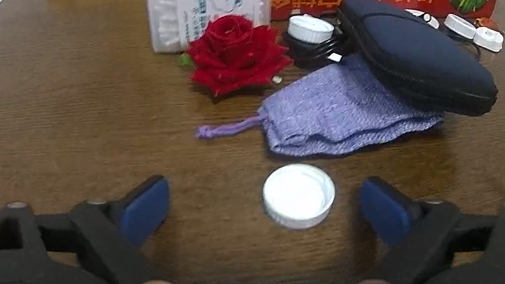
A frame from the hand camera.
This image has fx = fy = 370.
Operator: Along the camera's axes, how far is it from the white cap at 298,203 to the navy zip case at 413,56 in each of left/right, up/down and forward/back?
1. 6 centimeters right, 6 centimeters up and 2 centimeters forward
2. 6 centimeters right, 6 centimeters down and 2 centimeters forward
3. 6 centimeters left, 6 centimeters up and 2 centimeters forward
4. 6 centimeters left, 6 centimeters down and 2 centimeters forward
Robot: 1.
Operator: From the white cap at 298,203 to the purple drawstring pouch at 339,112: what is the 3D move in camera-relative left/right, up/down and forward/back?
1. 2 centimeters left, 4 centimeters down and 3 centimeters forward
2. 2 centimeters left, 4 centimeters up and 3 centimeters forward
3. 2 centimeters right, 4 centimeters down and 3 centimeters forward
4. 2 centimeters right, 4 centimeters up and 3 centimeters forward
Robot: 4.
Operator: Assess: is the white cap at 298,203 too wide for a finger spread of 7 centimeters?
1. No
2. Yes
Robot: 1.
